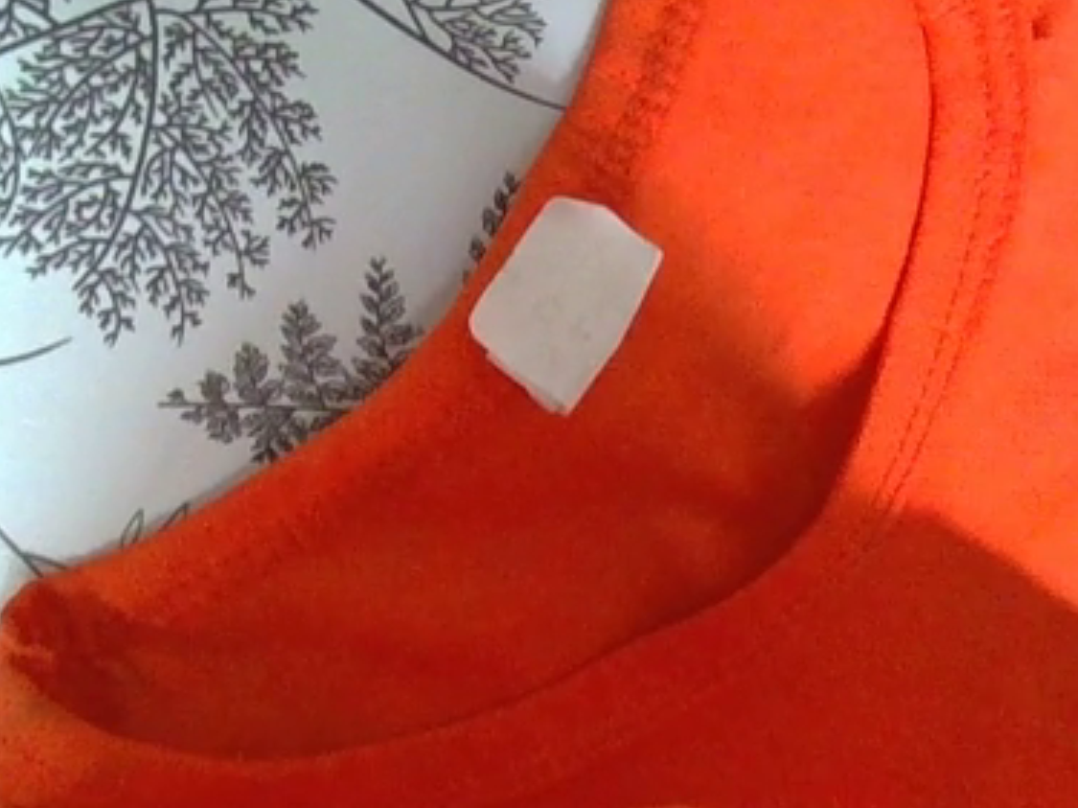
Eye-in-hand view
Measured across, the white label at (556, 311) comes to 0.7 inches.
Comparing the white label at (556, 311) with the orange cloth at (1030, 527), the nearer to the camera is the white label.
